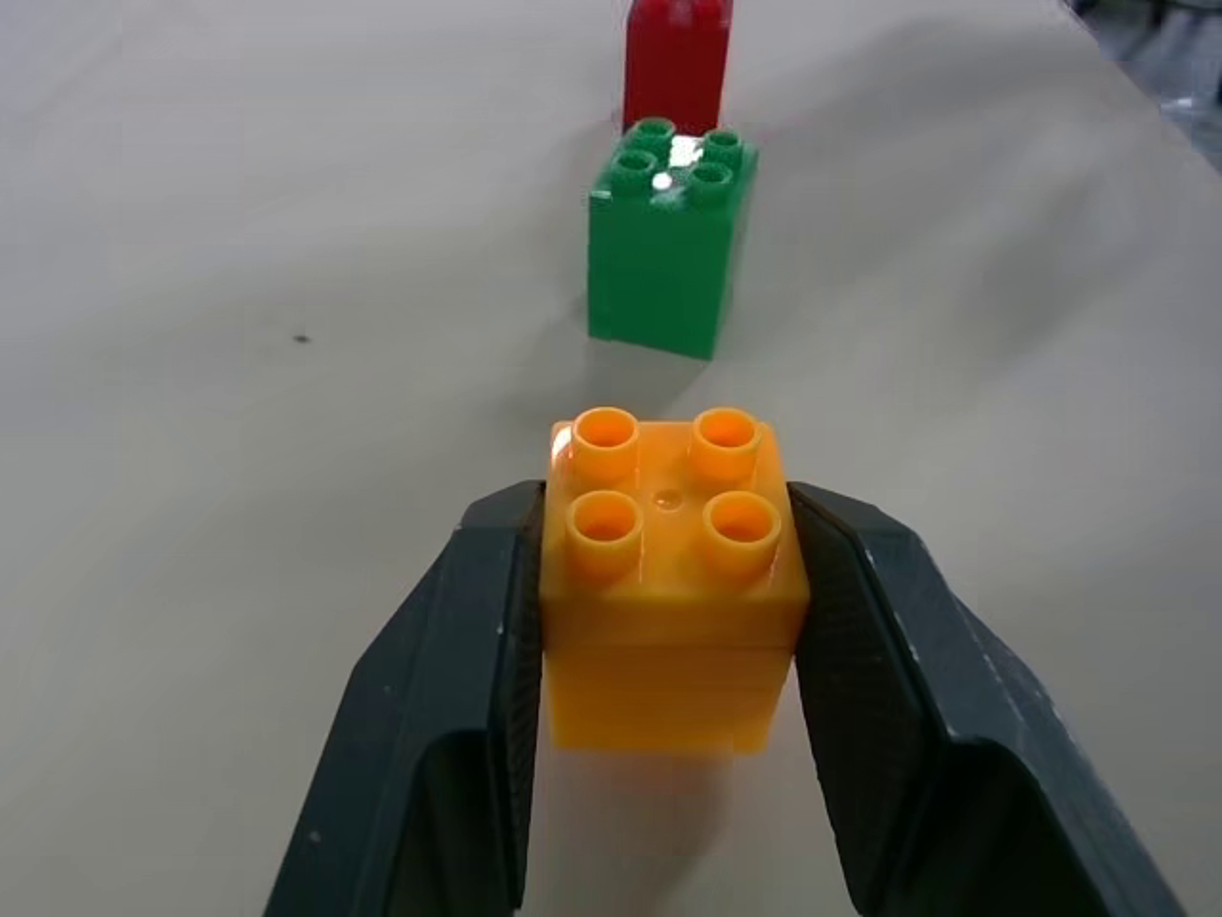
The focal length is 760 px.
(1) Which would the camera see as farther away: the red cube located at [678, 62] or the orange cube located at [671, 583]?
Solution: I'd go with the red cube.
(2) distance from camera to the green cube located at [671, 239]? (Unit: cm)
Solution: About 15.6 cm from the camera.
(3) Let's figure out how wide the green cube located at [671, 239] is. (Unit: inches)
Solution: Best guess: 1.2 in.
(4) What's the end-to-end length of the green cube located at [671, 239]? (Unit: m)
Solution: 0.046 m.
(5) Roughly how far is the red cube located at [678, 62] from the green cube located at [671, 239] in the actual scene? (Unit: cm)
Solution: approx 8.5 cm
